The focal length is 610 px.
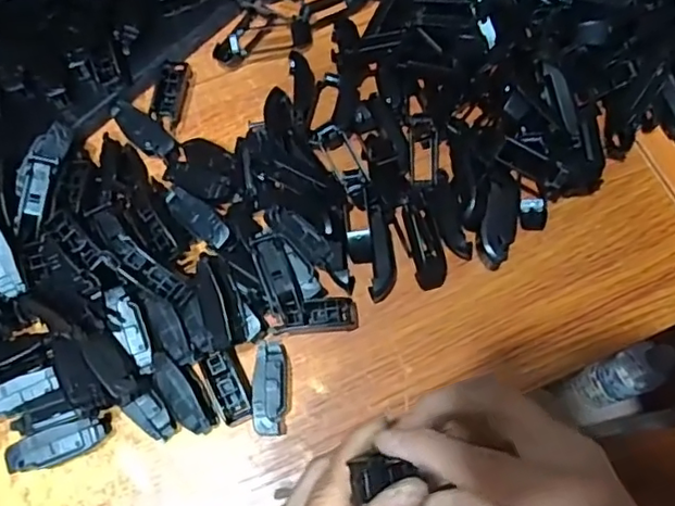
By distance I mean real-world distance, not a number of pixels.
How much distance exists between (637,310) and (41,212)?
0.34m

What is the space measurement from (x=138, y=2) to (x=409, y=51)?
18.0cm

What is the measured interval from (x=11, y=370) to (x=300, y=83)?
0.24 m

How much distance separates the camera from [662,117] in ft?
1.30

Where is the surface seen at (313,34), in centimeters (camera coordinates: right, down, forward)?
(-1.7, -15.1, 42.4)

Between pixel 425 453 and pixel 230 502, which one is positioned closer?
pixel 425 453

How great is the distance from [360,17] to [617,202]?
0.20 m

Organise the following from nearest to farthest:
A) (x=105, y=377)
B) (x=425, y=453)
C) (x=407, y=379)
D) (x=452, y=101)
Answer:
(x=425, y=453) < (x=105, y=377) < (x=407, y=379) < (x=452, y=101)

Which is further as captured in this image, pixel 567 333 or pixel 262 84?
pixel 262 84

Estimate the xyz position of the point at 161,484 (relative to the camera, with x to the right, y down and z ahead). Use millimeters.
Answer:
(-93, 122, 323)

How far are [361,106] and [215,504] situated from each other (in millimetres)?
252

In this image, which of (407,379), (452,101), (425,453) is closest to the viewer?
(425,453)

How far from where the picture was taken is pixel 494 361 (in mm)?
347

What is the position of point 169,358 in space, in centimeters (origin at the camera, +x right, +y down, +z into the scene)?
(-9.0, 5.7, 32.9)

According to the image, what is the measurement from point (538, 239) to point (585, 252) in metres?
0.03

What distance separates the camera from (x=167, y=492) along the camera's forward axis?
12.66 inches

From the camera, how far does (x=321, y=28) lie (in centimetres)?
42.3

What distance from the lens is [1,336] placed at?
0.33 meters

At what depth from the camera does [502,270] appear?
36.7 cm

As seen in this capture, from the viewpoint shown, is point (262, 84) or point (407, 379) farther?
point (262, 84)

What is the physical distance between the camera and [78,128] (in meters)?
0.38

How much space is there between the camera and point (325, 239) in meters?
0.35

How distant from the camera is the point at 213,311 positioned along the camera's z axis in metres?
0.33
